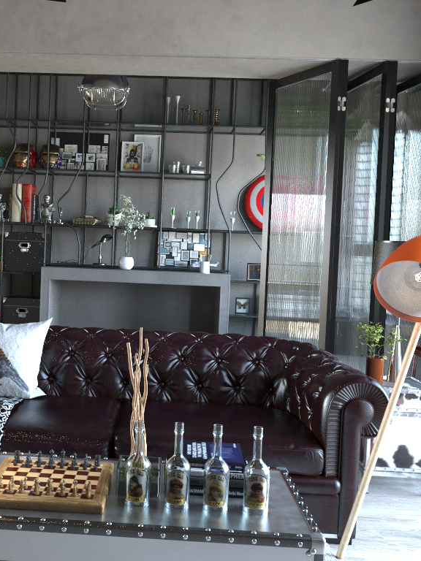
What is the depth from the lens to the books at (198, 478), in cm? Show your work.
Edge pixels: (190, 478), (243, 481)
Physical span parallel to the image plane: about 20.2 cm
Apparent span = sqrt((243 - 190)^2 + (481 - 478)^2) = 53 px
Focal length: about 650 px
Depth = focal length * physical span / apparent span = 650 * 20.2 / 53 = 247.7 cm
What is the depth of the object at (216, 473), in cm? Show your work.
Edge pixels: (216, 423), (216, 512)
Physical span parallel to the image plane: about 30.0 cm
Apparent span = 512 - 423 = 89 px
Depth = focal length * physical span / apparent span = 650 * 30.0 / 89 = 219.1 cm
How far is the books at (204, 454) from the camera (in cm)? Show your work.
Edge pixels: (184, 456), (244, 459)
Physical span parallel to the image plane: about 22.8 cm
Apparent span = sqrt((244 - 184)^2 + (459 - 456)^2) = 60 px
Depth = focal length * physical span / apparent span = 650 * 22.8 / 60 = 247.0 cm
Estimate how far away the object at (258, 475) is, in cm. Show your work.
Edge pixels: (258, 425), (256, 515)
Physical span parallel to the image plane: about 30.2 cm
Apparent span = sqrt((258 - 256)^2 + (515 - 425)^2) = 90 px
Depth = focal length * physical span / apparent span = 650 * 30.2 / 90 = 218.1 cm
